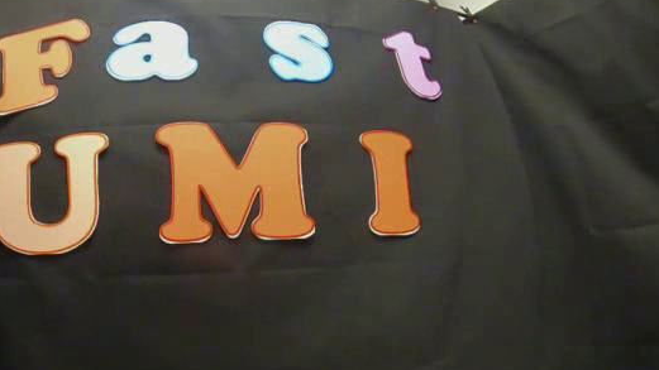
The difference in camera distance, pixel (243, 49) minus pixel (125, 273), is 12 inches.
From where the picture was taken, pixel (352, 234) is about 44 inches away.
The nearer to the camera, of pixel (253, 75) and pixel (4, 161), is pixel (4, 161).
As for pixel (472, 234) and pixel (230, 249), the farther away is pixel (472, 234).
In the real scene, pixel (243, 49) and pixel (472, 234) are separated by 37 inches, point to point.
